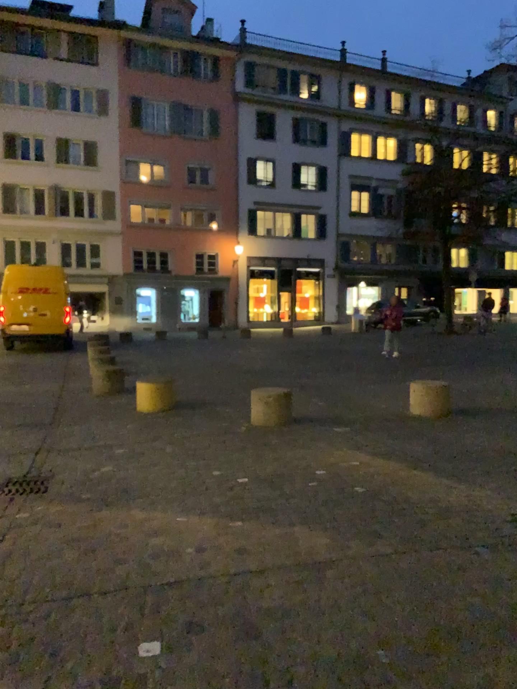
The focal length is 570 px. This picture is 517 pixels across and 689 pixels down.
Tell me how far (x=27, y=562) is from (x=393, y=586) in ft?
6.40

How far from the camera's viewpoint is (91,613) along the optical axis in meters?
2.57

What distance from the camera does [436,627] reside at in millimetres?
2426

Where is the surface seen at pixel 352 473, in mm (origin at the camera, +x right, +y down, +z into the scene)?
(771, 1107, 4648)

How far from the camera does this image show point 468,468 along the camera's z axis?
4895 millimetres

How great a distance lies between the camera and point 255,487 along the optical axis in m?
4.33

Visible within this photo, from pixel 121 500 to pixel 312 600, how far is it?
6.24 ft

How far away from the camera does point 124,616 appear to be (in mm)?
2539

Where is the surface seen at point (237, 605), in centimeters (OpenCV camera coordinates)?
(-9, 122, 261)

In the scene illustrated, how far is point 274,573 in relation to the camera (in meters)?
2.93

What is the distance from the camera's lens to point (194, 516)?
3.76 m

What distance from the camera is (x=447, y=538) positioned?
11.1 ft

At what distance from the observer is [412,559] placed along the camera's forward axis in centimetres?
308

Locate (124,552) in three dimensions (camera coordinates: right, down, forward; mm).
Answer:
(-752, 1211, 3238)
